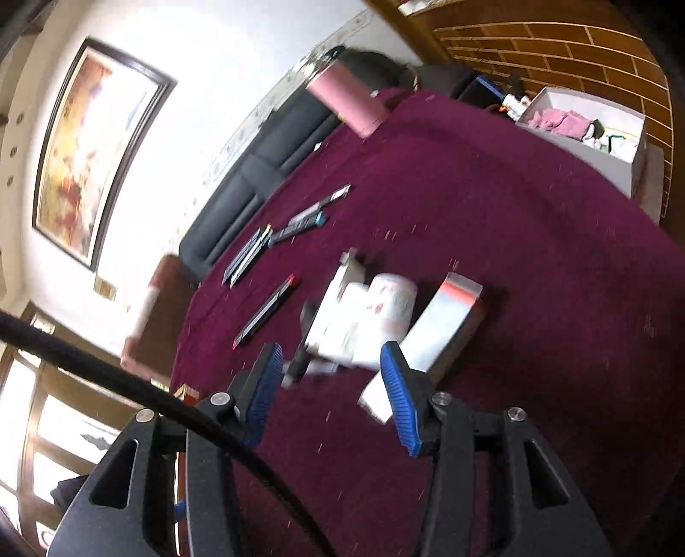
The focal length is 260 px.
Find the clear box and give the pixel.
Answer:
[445,325]

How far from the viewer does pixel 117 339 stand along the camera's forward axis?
96.16 inches

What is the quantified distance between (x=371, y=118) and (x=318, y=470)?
0.489m

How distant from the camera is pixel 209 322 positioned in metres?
0.582

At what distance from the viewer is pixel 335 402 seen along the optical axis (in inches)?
8.23

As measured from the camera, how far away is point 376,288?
0.192 m

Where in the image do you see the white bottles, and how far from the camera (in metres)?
[367,317], 0.188 metres

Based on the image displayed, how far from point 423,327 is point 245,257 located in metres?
0.467

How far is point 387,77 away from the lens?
1.047 metres

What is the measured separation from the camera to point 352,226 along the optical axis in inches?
12.49

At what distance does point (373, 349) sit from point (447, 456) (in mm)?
122

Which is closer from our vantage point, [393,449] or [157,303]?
[393,449]

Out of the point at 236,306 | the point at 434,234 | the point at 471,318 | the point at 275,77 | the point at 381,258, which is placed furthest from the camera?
the point at 275,77

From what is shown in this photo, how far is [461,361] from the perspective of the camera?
0.150 metres

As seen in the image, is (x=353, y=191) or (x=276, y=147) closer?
(x=353, y=191)

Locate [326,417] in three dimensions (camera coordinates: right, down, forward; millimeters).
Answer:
(-2, 117, 207)

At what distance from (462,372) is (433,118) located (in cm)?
31.6

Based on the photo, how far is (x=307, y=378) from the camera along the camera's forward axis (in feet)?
0.817

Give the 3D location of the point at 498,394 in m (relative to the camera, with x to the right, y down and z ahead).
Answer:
(0.099, 0.066, 0.120)
